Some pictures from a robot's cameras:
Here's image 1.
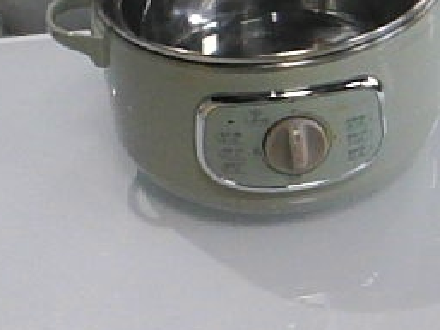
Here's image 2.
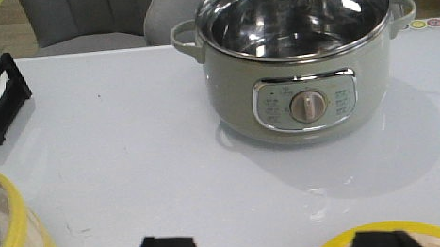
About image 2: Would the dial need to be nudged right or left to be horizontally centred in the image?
left

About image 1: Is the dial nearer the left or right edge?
right

